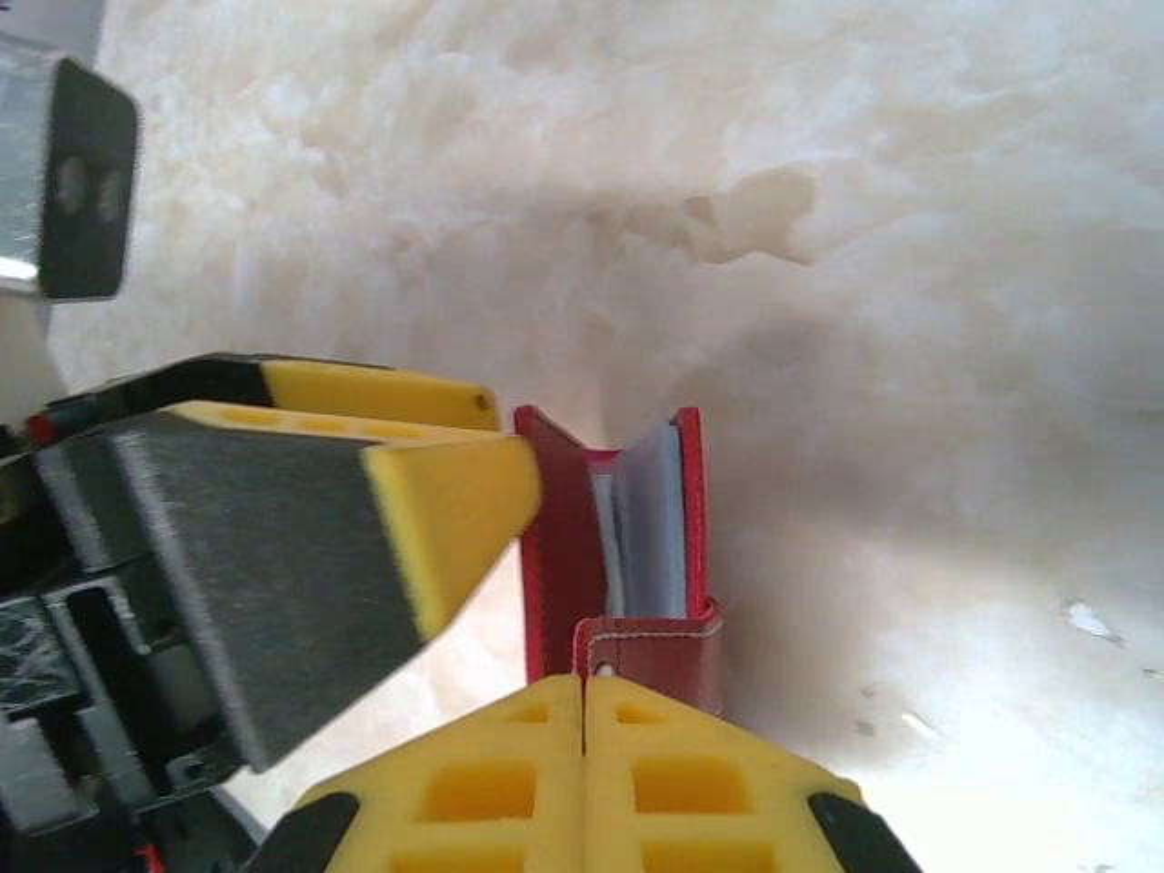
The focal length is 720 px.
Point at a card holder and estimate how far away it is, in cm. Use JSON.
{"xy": [644, 537], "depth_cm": 16.8}
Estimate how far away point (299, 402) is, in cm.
18.5
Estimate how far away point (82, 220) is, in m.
0.14
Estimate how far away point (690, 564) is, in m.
0.15
